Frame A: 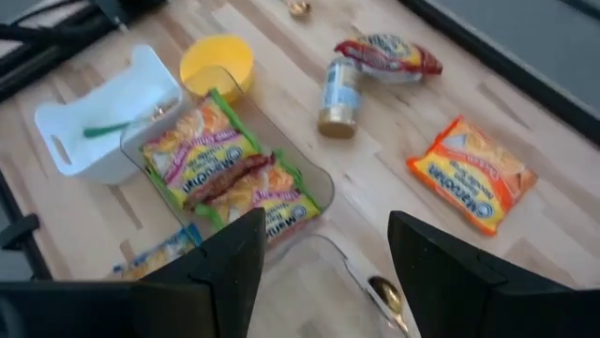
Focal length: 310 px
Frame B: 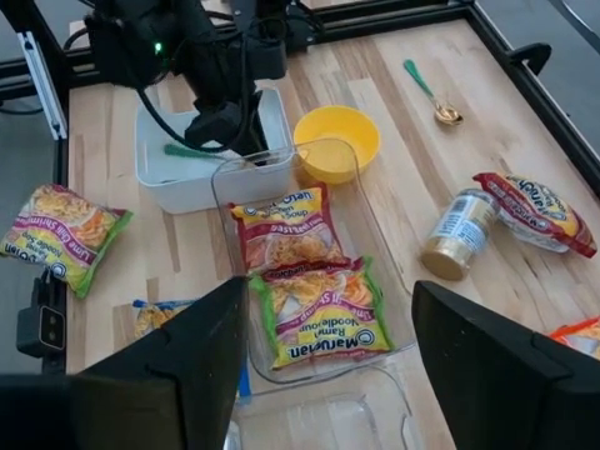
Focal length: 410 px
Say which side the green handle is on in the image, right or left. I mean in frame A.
left

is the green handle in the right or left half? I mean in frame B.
right

